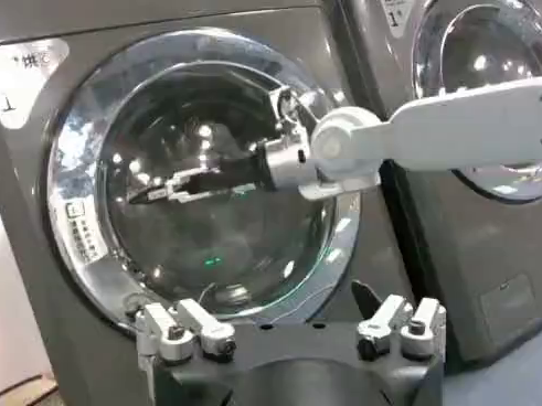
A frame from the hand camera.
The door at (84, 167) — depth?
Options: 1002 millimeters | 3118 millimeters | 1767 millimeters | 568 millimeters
568 millimeters
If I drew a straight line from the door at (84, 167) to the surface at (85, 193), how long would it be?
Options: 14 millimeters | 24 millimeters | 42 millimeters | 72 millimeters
42 millimeters
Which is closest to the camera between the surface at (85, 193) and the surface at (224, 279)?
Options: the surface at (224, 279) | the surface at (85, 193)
the surface at (85, 193)
